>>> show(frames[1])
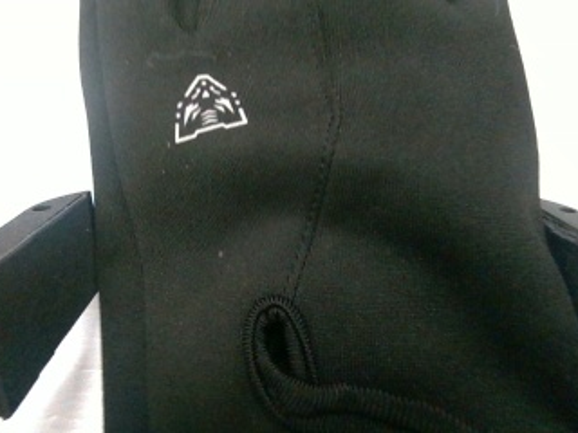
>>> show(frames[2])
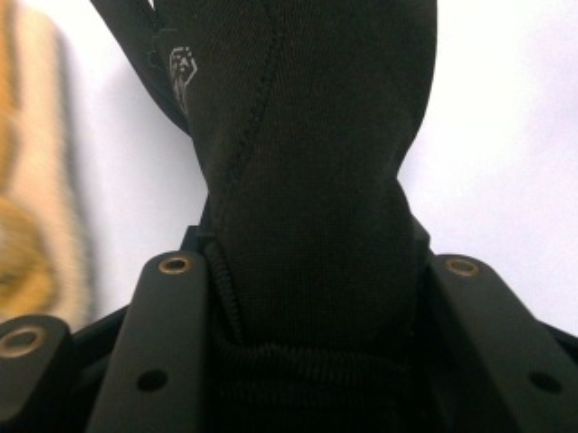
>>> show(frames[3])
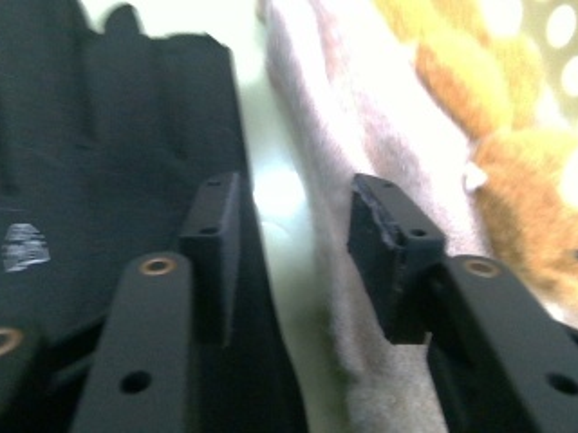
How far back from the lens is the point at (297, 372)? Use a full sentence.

In this image, the depth of the point at (297, 372) is roughly 12.9 centimetres.

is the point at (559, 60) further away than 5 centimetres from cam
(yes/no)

Yes.

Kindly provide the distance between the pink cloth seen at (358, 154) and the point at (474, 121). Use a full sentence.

The vector from the pink cloth seen at (358, 154) to the point at (474, 121) has a length of 3.8 centimetres.

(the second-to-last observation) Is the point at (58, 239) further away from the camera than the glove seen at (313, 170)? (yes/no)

Yes.

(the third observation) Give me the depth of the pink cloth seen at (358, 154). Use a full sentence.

The distance from the camera to the pink cloth seen at (358, 154) is 11.0 centimetres.

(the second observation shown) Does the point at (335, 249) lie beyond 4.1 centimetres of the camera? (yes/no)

Yes.

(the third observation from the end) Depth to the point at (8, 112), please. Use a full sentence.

The estimated depth of the point at (8, 112) from the camera is 10.5 centimetres.

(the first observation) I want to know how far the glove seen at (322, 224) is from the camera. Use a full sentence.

The camera sees the glove seen at (322, 224) at a depth of 7.6 centimetres.

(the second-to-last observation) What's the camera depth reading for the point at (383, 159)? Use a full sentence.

By my estimate, the point at (383, 159) is 7.7 centimetres from the camera.

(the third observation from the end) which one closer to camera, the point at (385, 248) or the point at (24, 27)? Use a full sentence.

In the comparison between the point at (385, 248) and the point at (24, 27), the closer to the camera is the point at (385, 248).

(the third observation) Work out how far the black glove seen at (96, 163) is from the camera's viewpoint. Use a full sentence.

The distance from the camera to the black glove seen at (96, 163) comes out to 13.0 centimetres.

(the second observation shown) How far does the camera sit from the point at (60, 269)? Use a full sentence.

The point at (60, 269) appears at a camera distance of 12.4 centimetres.

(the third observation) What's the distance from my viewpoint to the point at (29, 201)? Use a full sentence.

The distance from the camera to the point at (29, 201) comes out to 12.8 centimetres.

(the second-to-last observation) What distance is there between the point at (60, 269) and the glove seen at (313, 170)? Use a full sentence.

The 3D distance between the point at (60, 269) and the glove seen at (313, 170) comes to 9.8 centimetres.

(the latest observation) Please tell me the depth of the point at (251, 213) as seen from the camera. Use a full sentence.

The point at (251, 213) lies at roughly 13.0 centimetres from the camera.

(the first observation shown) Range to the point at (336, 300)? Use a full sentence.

The z-distance from the camera to the point at (336, 300) is 7.0 centimetres.

